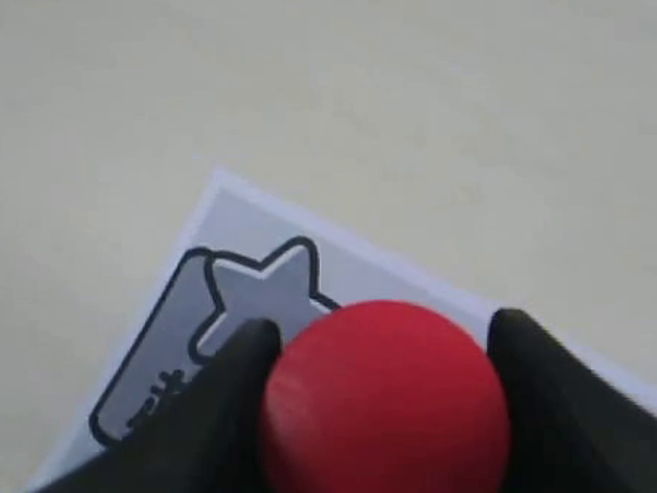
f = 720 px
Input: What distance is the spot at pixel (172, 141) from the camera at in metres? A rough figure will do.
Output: 0.19m
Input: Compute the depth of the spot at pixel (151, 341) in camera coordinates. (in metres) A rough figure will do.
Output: 0.18m
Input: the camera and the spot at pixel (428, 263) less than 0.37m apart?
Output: Yes
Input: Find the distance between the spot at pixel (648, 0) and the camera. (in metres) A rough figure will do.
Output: 0.18m
